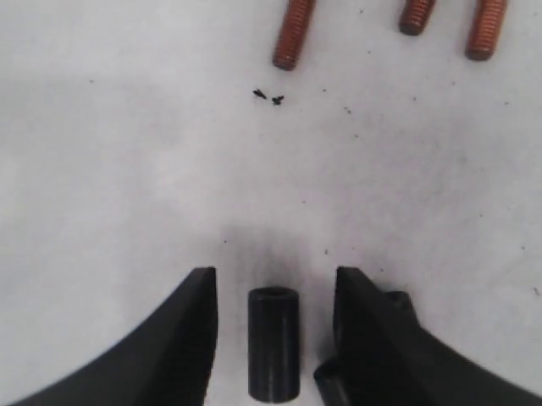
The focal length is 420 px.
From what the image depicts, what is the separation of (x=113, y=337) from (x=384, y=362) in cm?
11.6

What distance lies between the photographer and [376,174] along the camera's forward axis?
0.153 m

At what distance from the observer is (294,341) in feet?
0.462

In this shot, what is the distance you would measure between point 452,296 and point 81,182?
0.142 m

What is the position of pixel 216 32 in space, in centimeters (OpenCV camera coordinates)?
(-2.1, -5.8, 16.0)

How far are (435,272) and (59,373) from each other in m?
0.143

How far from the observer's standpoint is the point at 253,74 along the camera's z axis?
0.158m

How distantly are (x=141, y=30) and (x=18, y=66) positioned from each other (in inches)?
1.97

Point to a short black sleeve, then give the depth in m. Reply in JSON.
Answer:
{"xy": [274, 343], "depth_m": 0.138}

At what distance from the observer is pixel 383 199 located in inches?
5.99

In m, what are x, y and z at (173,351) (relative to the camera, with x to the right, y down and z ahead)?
(-0.018, 0.030, 0.076)

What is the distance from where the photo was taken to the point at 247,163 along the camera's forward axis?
0.156m

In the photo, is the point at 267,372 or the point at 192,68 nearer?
the point at 267,372

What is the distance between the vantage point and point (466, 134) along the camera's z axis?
0.151m

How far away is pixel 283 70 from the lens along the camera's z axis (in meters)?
0.157

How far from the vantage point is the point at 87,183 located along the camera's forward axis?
0.160m
